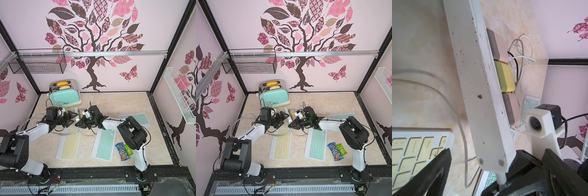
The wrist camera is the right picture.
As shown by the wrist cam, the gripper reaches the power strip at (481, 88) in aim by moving up.
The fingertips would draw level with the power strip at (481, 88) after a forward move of 1.6 inches.
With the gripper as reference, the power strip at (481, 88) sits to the left.
